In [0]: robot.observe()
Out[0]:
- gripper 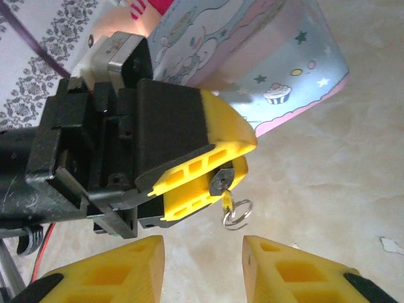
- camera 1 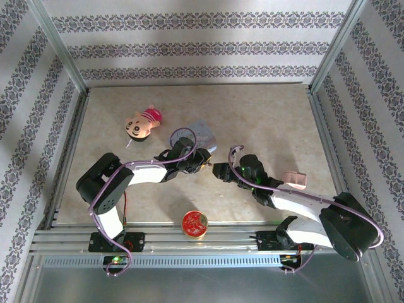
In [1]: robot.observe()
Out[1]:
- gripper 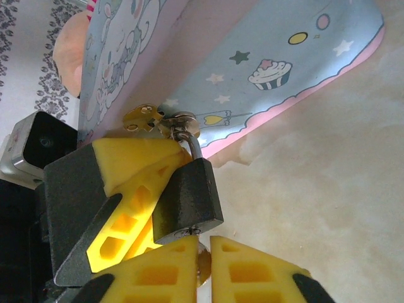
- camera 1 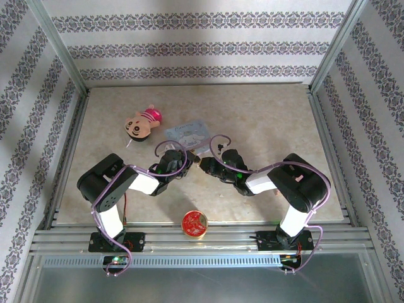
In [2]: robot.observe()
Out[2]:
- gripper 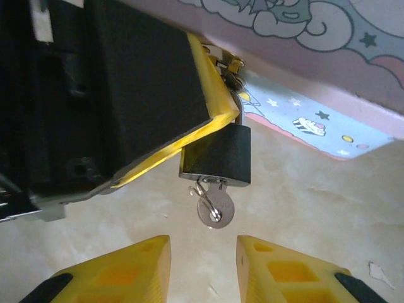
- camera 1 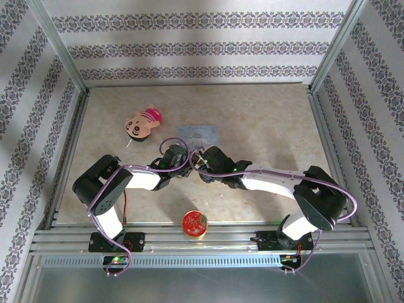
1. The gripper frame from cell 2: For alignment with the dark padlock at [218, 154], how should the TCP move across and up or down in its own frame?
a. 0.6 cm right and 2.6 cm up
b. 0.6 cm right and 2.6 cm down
a
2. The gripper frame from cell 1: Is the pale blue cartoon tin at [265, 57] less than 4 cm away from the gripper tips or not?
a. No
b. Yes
a
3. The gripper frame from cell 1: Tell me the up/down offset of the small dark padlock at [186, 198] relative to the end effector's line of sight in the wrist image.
1.3 cm up.
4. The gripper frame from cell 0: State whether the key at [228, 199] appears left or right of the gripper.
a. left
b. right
b
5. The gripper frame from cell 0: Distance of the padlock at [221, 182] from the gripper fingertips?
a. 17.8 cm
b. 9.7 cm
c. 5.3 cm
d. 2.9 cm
c
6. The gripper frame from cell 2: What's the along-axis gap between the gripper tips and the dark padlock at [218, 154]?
2.6 cm.
